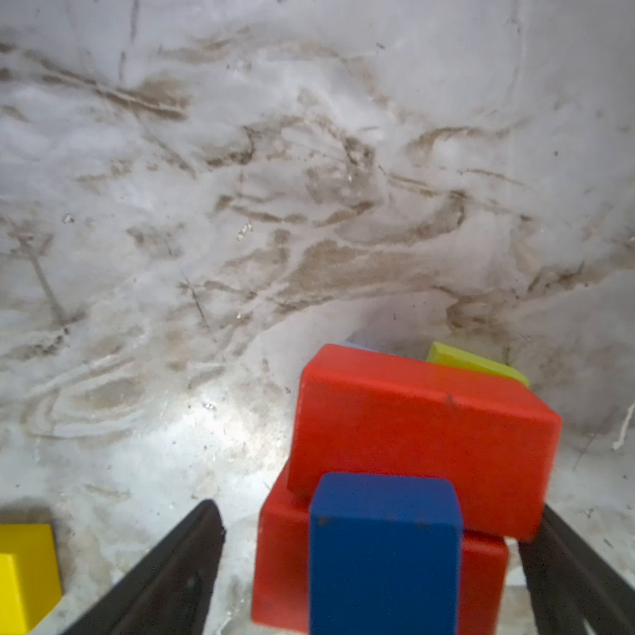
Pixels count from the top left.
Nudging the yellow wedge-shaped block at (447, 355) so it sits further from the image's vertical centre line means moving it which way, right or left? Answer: right
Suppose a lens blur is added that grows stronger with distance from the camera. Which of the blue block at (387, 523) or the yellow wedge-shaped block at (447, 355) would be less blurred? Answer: the blue block
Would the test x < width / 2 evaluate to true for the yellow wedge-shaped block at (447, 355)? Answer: no
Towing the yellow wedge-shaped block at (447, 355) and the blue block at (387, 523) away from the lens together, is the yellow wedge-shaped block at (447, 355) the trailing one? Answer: no
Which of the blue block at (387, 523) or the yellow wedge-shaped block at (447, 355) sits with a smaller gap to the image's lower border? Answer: the blue block
